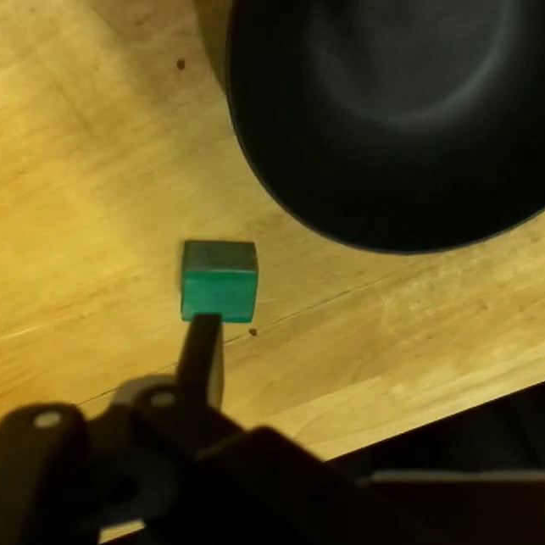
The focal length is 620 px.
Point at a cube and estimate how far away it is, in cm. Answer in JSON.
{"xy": [219, 280], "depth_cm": 33.9}
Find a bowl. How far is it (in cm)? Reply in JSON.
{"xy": [449, 170], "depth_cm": 30.9}
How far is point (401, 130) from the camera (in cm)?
31.3
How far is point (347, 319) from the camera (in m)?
0.385
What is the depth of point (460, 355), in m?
0.417
